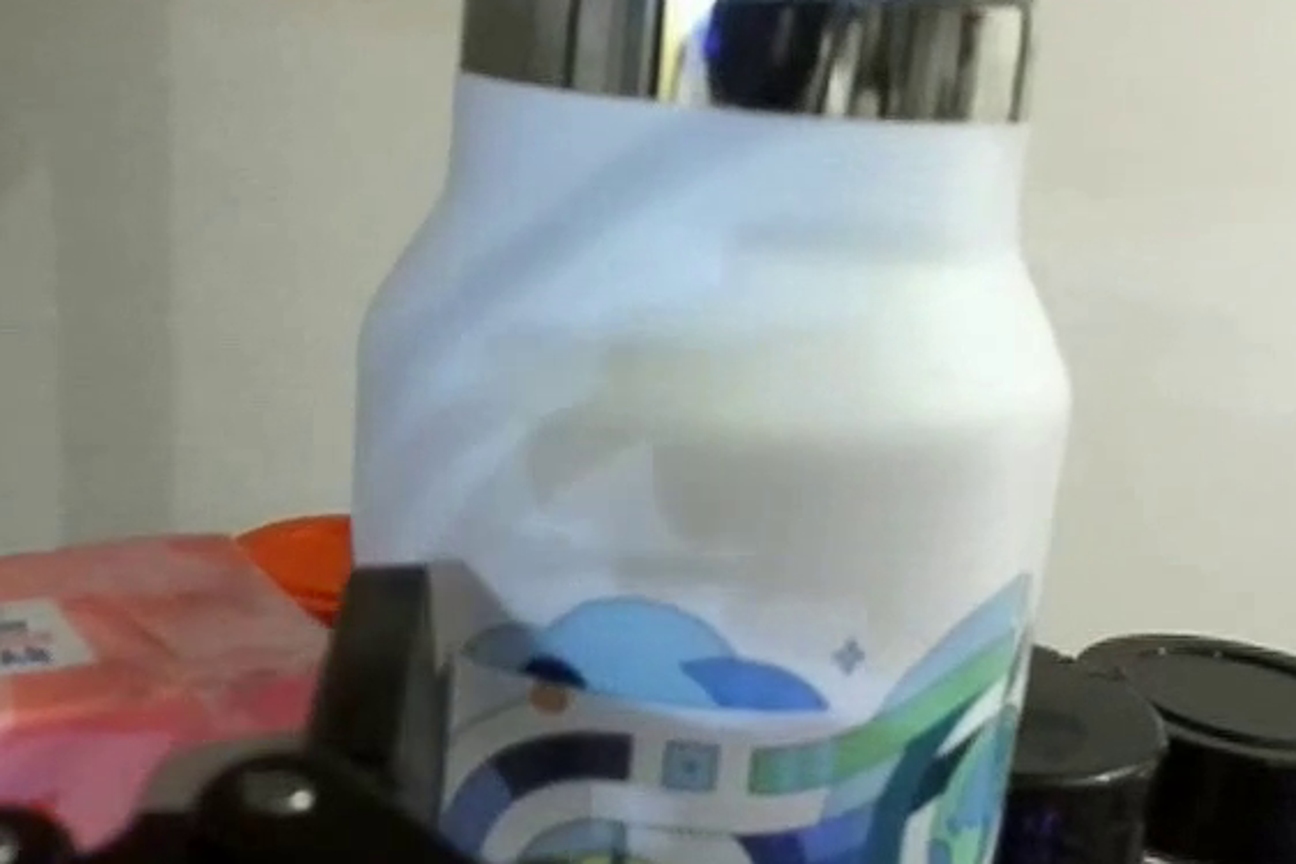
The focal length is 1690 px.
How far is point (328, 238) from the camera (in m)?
0.540
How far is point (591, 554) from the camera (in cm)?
15.4
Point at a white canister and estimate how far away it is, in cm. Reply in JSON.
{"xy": [711, 367], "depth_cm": 15.1}
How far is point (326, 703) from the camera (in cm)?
13.0
